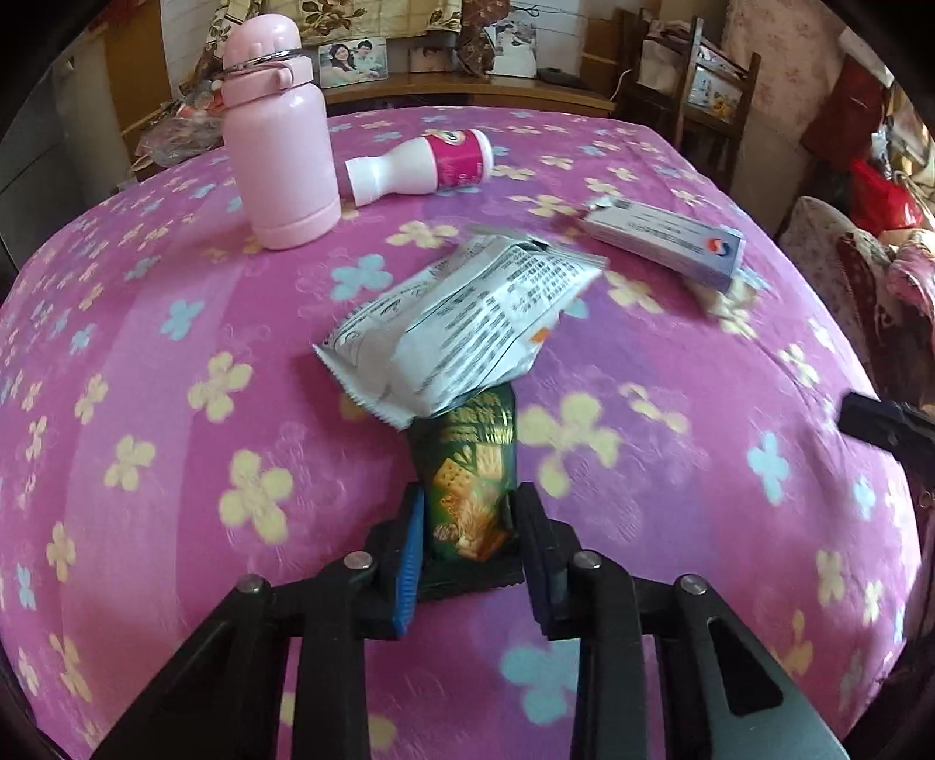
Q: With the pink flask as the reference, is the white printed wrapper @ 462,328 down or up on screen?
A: Down.
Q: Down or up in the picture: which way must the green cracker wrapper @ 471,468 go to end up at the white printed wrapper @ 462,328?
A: Up.
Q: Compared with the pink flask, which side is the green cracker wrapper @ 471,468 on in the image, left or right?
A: Right.
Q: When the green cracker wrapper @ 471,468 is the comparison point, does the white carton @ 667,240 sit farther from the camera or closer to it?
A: Farther.
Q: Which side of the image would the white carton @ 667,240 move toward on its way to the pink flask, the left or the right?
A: Left.
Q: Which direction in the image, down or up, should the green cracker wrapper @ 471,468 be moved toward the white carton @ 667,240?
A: Up.
